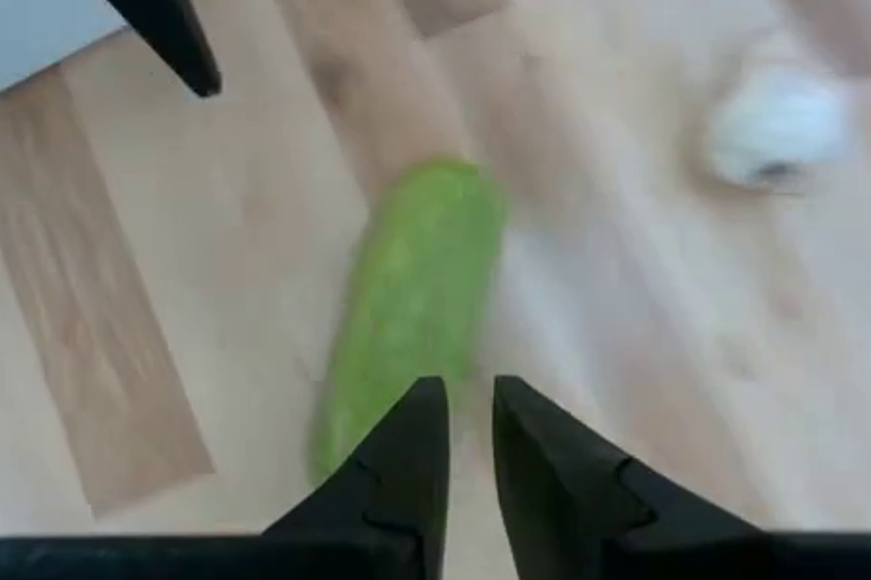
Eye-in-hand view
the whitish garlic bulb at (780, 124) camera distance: 0.191 metres
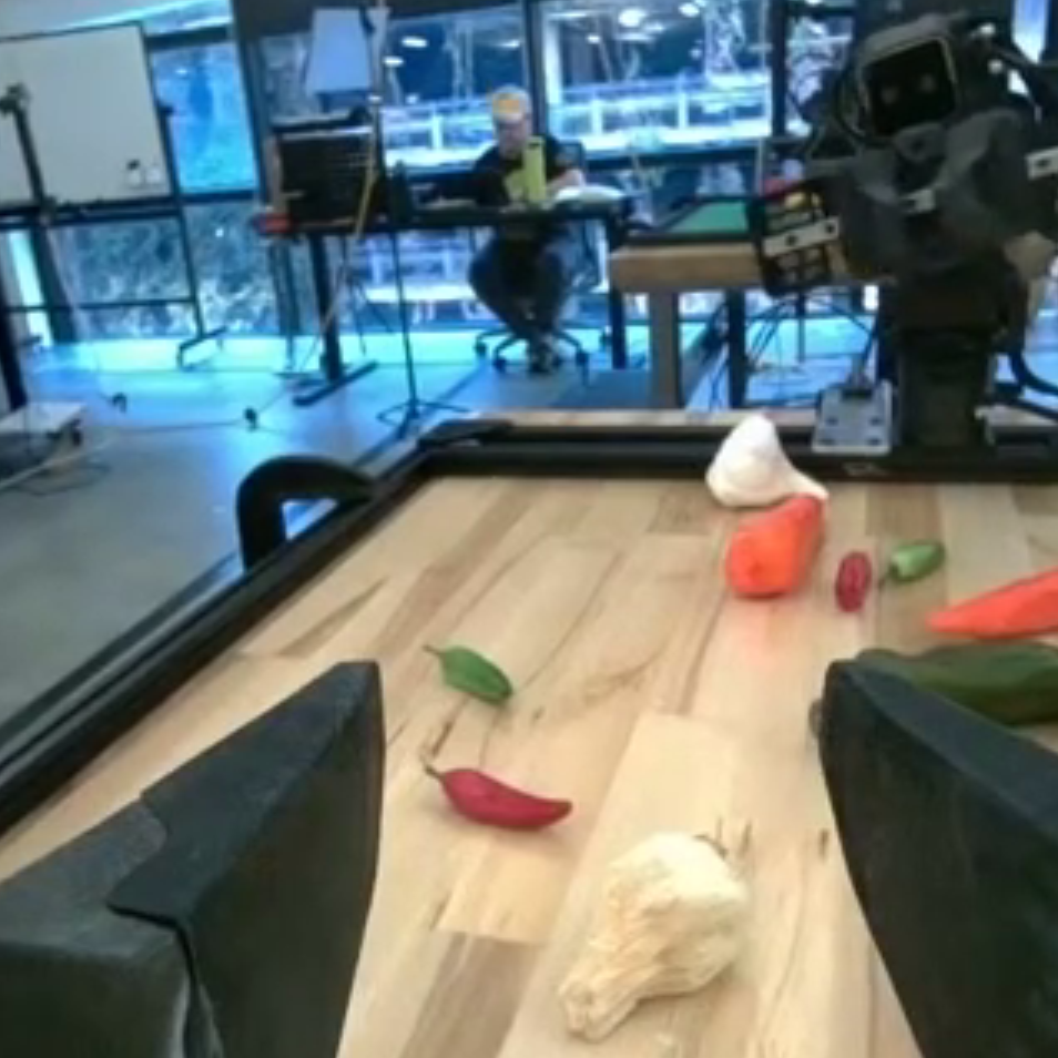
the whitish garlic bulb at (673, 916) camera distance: 0.306 metres
